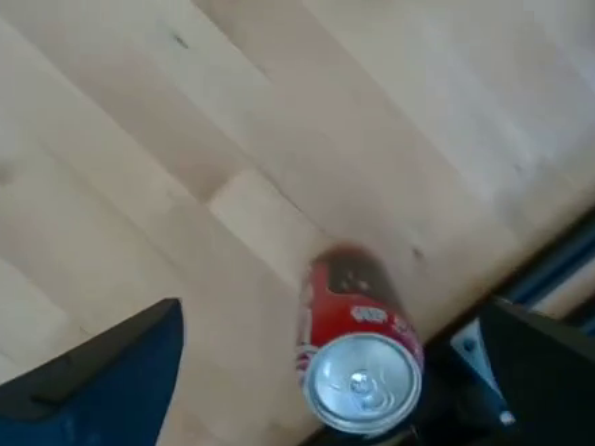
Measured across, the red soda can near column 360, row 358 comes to 5.8 cm.
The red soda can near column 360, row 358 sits 20.1 cm from the camera.
